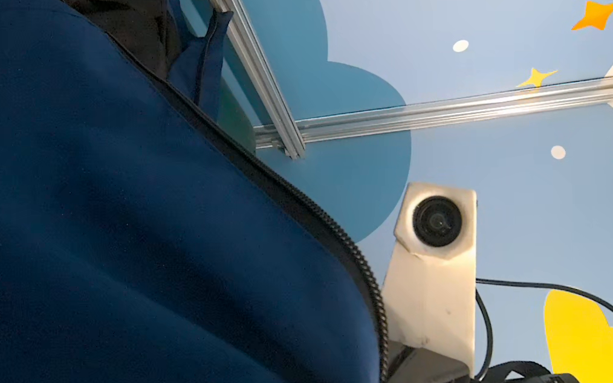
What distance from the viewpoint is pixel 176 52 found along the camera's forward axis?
0.45m

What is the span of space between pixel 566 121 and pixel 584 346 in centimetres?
35.6

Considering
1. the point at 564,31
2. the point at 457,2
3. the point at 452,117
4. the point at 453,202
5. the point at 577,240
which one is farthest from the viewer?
the point at 452,117

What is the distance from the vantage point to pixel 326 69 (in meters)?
0.69

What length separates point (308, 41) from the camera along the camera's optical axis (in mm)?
636

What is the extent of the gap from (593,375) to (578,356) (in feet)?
0.10

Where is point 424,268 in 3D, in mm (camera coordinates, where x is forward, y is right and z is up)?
(182, 53, -33)

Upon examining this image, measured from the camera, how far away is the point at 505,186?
2.338 feet

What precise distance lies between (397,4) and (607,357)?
0.58 metres

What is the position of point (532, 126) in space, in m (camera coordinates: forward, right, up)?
(0.730, 0.411, 0.108)

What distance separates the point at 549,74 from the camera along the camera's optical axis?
27.35 inches

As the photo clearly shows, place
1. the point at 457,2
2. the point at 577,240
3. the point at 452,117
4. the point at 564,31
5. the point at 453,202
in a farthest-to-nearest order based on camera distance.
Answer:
the point at 452,117, the point at 577,240, the point at 564,31, the point at 457,2, the point at 453,202

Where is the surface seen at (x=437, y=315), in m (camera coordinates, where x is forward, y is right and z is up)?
(0.180, 0.058, -0.052)

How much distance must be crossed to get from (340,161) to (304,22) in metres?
0.28

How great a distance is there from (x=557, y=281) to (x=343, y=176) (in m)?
0.40

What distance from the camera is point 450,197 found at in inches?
6.85

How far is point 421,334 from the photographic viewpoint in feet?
0.60

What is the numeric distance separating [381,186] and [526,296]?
297 millimetres

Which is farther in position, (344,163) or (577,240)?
(344,163)

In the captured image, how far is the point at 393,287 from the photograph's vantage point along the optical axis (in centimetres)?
18.9

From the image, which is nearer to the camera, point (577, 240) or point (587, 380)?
point (587, 380)

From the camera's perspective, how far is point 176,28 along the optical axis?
46.6cm

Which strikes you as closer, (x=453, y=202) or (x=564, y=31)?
(x=453, y=202)
